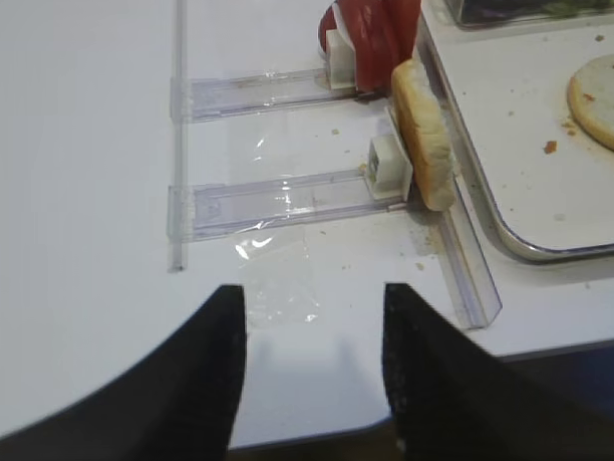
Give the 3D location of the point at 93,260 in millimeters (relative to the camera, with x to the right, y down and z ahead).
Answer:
(-133, 19, 312)

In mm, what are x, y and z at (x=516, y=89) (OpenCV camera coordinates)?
(157, -106, 366)

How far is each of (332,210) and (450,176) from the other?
0.289 feet

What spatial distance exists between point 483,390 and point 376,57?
0.29 meters

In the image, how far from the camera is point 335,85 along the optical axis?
1.207ft

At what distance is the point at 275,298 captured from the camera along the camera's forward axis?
0.29 meters

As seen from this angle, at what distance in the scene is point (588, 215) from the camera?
1.020 feet

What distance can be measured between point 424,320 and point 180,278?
231mm

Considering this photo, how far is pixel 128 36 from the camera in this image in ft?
1.37

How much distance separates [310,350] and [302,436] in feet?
0.14

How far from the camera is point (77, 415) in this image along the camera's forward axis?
2.63 inches

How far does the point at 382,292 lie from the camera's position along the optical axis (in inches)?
11.59

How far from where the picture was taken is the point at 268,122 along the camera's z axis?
365 mm

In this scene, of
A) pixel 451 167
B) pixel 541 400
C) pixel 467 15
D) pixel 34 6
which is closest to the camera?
pixel 541 400

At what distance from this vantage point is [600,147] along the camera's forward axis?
33.7 centimetres

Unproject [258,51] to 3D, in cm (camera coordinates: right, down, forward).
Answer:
(-4.0, -14.8, 40.3)

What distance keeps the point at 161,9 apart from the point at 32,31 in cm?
11.2

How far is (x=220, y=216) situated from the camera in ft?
1.07

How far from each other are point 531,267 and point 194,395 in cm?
26.9

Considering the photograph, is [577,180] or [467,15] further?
[467,15]

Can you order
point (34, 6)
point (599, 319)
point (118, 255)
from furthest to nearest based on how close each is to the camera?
point (34, 6), point (118, 255), point (599, 319)

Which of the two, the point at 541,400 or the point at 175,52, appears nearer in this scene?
the point at 541,400

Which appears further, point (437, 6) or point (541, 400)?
point (437, 6)
